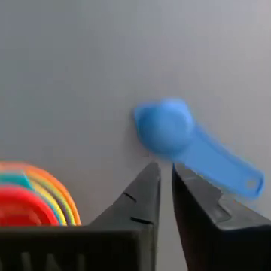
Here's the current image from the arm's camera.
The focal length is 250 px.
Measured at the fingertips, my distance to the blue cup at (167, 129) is 11.0 centimetres.
